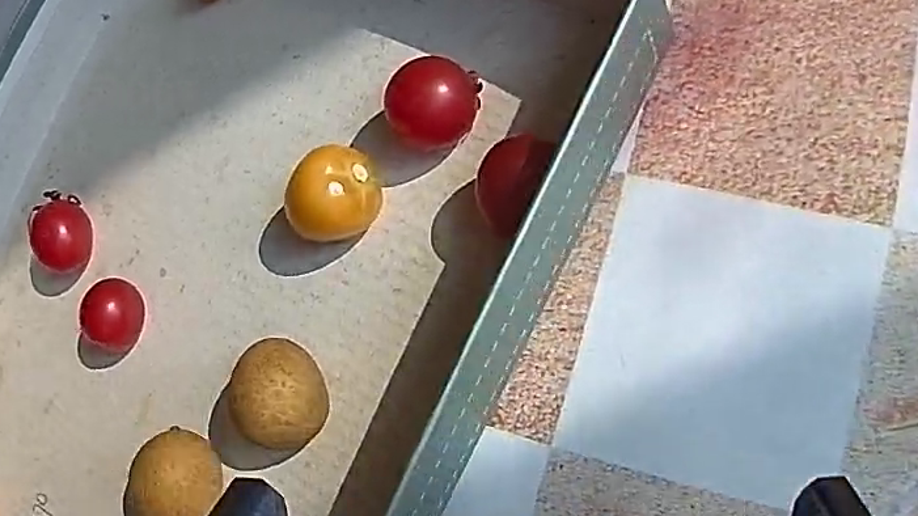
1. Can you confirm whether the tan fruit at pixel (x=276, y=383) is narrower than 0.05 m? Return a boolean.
True
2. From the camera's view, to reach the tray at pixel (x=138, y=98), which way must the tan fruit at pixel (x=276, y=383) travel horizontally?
Left
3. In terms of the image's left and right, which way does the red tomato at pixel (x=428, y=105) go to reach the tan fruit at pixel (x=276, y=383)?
Left
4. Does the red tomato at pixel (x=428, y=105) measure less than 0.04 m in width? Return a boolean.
True
